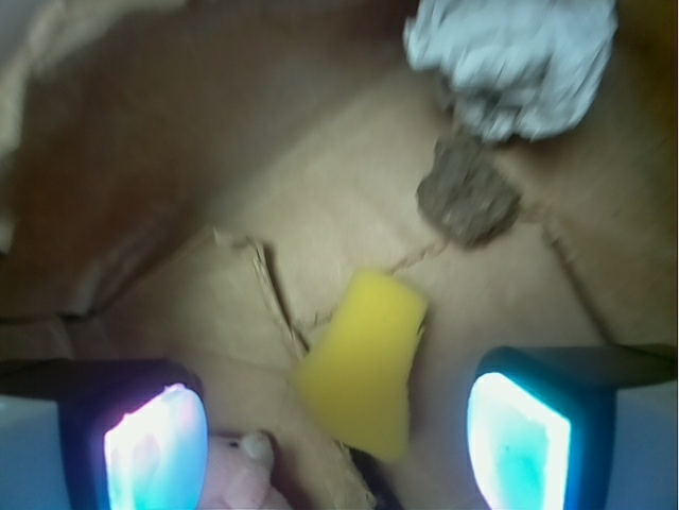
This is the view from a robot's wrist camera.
The direct distance between the surface at (337, 281) and the surface at (191, 288) works out to 6.7 cm.
Relative to the camera, the surface at (129, 343) is deeper than the surface at (313, 442) by 2.5 cm.
The surface at (191, 288) lies at roughly 15.8 cm from the camera.
The camera sees the surface at (148, 46) at a depth of 9.6 cm.
The surface at (194, 96) sits 13.2 cm from the camera.
